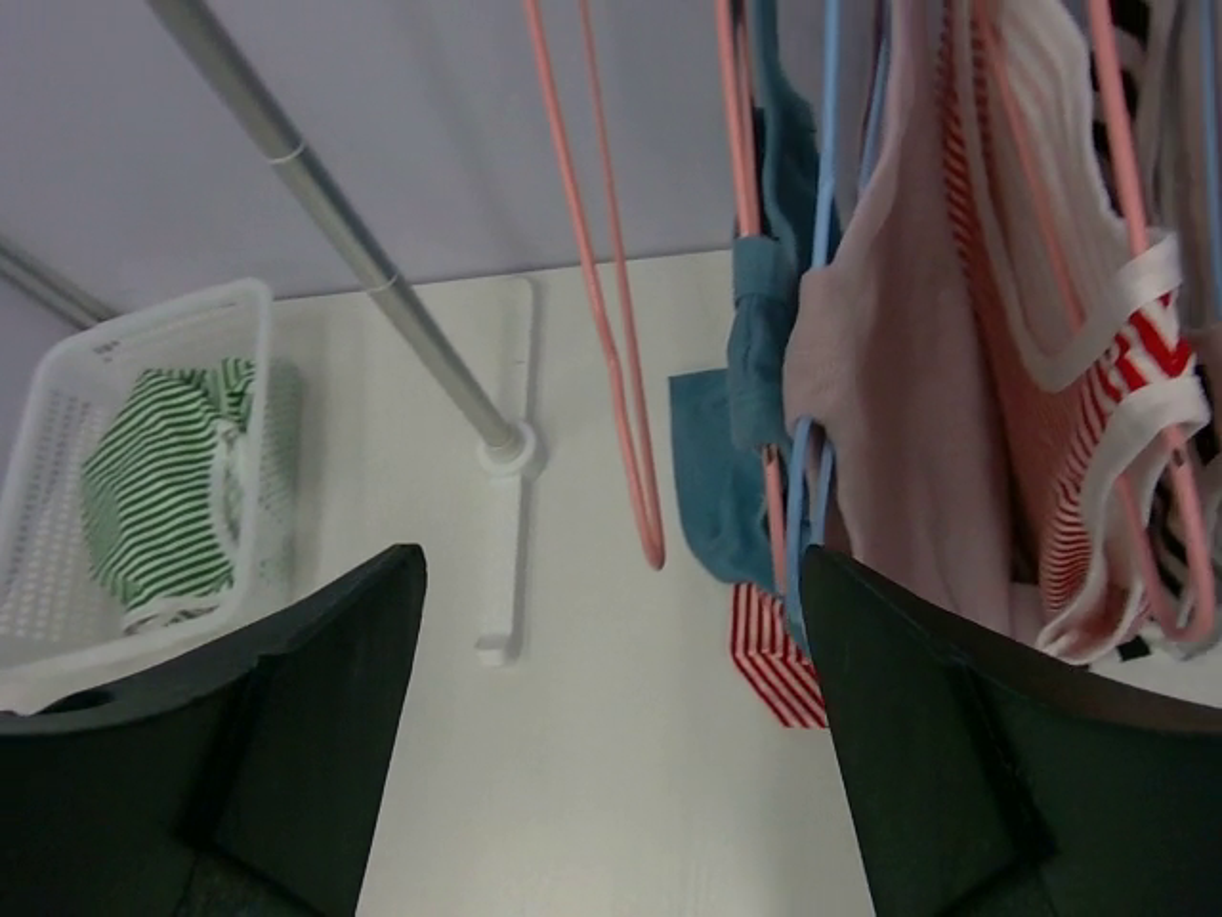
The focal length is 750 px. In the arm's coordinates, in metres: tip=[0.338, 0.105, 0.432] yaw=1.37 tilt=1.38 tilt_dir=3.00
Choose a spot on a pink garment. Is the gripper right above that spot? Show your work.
Pink garment: pixel (1089, 392)
Going straight down, the gripper lands at: (779, 781)
Gap right in the picture ≈ 0.133 m
Gap up in the picture ≈ 0.081 m
Picture right, in the arm's axes = (cos(yaw), sin(yaw)) = (cos(1.37), sin(1.37)) = (0.199, 0.980)
Picture up, in the arm's axes = (-sin(yaw), cos(yaw)) = (-0.980, 0.199)
Move = gap right · picture right + gap up · picture up = 0.133 · (0.199, 0.980) + 0.081 · (-0.980, 0.199) = (-0.053, 0.146) m
New position = tip + move = (0.338, 0.105) + (-0.053, 0.146) = (0.285, 0.251) m
Distance to move = √((-0.053)² + 0.146²) = 0.155 m
Lined up (within 0.02 m)? 0.155 ≥ 0.02, so no
